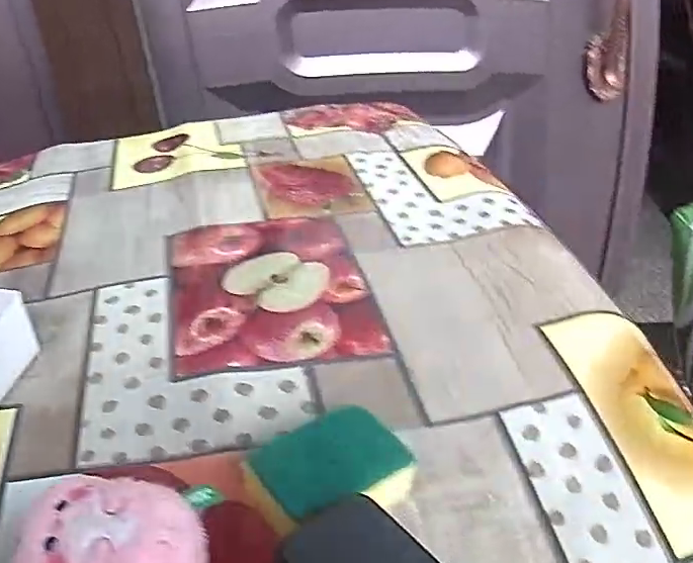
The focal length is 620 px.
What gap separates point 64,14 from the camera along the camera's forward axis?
0.636 metres

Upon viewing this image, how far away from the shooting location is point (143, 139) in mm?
613

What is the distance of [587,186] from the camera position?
1.030m

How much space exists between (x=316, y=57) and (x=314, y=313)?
0.602m

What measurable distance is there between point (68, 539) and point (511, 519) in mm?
180

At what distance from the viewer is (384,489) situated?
0.769ft

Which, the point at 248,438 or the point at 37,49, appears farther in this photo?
the point at 37,49

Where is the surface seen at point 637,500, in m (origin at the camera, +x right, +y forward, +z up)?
(0.138, 0.251, -0.087)

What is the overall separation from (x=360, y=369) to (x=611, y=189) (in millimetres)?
879

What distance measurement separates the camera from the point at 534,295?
0.376 m

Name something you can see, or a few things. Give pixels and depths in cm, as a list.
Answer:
- green-and-yellow sponge (327, 459): 23.4 cm
- pink plush toy (109, 560): 18.0 cm

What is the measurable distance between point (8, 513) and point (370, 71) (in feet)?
2.578

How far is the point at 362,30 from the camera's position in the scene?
85.0 cm

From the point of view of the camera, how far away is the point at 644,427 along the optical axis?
283 mm

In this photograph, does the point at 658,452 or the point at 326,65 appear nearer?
the point at 658,452

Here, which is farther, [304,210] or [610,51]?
[610,51]

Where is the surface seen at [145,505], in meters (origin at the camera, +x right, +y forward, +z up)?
(-0.068, 0.197, -0.077)

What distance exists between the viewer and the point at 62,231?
18.26 inches
